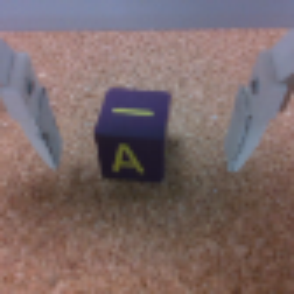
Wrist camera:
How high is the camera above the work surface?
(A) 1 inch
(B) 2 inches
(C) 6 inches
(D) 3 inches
C
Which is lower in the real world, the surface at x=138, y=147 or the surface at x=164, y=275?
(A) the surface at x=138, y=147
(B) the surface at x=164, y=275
B
